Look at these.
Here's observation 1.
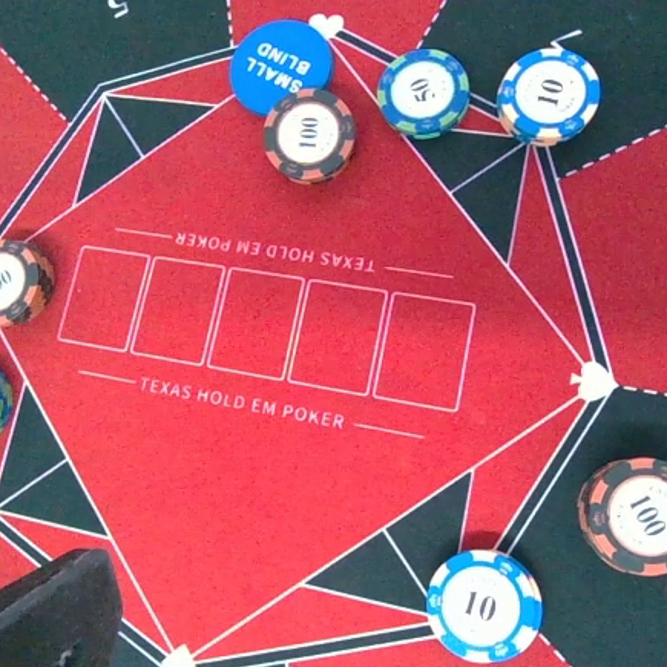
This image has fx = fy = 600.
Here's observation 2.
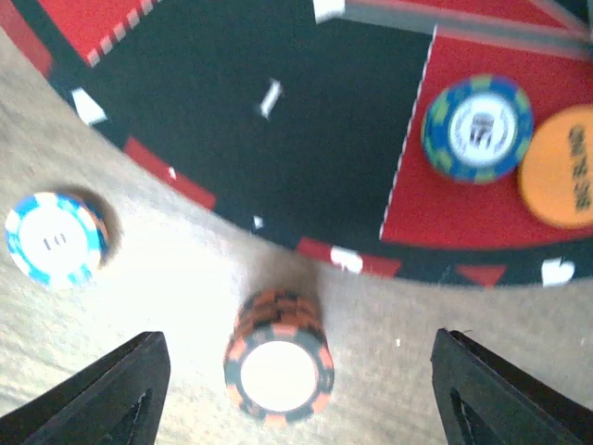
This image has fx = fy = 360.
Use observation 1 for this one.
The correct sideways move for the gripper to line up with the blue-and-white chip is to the right.
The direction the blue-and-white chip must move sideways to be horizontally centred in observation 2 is right.
